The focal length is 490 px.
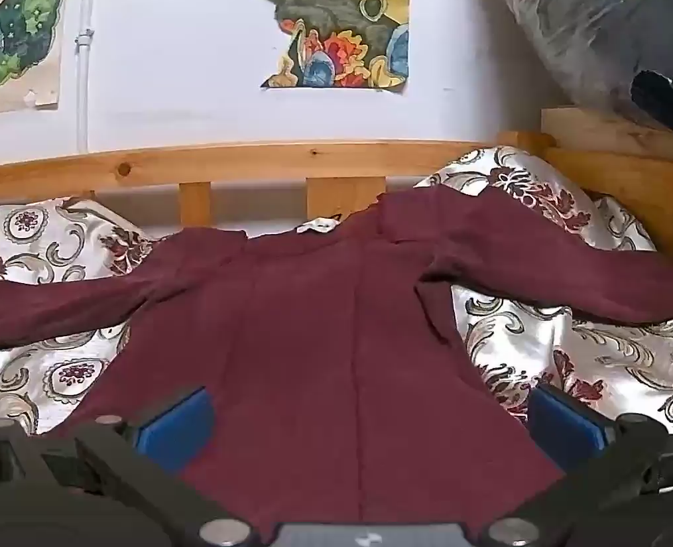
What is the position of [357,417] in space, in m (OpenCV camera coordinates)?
(0.014, 0.103, 0.344)

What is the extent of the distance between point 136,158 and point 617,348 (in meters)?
0.649

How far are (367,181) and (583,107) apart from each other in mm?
331

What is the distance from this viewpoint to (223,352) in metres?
0.424

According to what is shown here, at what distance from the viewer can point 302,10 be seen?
0.701 metres

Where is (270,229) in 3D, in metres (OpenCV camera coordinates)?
(-0.100, -0.066, 0.739)

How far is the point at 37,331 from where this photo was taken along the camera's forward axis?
1.498 ft

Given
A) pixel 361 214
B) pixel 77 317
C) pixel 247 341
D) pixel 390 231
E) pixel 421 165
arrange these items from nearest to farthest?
pixel 247 341
pixel 77 317
pixel 390 231
pixel 361 214
pixel 421 165

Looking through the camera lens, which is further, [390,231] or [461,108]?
[461,108]

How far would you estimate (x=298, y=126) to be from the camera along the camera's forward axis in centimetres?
74.9

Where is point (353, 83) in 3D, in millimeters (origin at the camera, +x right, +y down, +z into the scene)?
(23, -301, 744)

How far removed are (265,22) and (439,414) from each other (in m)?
0.644

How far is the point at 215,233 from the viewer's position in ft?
2.183

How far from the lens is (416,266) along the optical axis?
0.508 m

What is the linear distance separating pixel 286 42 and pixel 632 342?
0.642 m

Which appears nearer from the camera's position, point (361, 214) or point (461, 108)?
point (361, 214)

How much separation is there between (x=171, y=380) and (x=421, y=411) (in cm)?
20.9

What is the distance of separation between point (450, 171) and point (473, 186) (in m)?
0.048

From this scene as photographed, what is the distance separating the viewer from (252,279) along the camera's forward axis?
538 millimetres

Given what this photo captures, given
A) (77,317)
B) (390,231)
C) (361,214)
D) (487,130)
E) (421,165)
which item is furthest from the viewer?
(487,130)

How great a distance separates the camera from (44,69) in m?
0.660

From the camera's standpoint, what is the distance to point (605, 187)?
0.565m

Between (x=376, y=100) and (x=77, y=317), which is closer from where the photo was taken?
(x=77, y=317)
